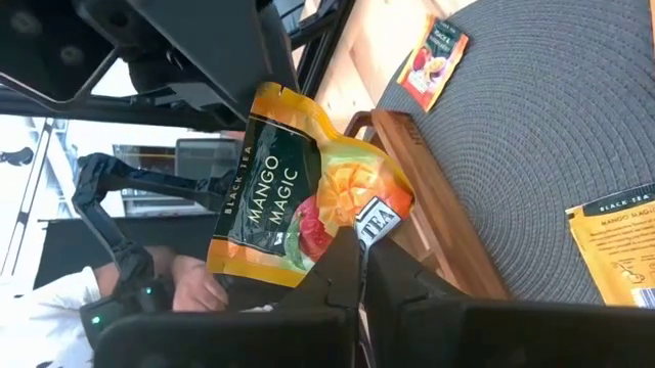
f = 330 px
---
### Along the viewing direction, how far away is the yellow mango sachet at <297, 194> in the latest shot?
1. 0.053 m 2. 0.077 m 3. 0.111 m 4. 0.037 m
3

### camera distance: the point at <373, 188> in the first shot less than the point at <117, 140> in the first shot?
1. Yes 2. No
1

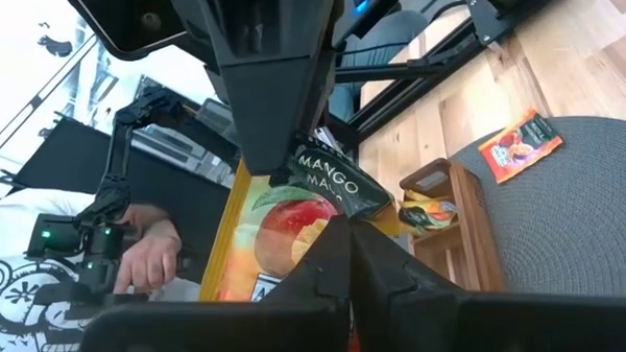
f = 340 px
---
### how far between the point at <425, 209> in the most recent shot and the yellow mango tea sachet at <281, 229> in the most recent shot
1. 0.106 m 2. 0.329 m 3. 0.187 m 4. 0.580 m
2

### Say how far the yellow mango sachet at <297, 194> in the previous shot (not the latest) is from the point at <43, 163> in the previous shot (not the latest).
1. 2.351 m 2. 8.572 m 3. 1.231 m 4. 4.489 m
4

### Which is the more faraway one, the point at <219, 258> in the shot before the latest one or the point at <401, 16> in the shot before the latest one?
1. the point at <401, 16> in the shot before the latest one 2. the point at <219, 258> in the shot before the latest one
1

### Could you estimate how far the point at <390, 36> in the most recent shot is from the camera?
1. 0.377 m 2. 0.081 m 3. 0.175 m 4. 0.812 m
4

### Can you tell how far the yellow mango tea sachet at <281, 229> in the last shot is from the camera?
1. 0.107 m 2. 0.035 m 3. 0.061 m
1

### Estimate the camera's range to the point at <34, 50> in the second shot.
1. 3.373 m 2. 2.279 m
1

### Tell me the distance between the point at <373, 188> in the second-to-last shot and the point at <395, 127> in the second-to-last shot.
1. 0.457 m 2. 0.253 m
2

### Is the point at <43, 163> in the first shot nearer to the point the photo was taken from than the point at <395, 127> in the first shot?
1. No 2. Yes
1

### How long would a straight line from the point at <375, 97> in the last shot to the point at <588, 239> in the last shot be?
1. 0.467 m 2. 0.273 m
1

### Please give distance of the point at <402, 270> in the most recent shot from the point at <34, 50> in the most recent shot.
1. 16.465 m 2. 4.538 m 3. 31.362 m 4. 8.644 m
2

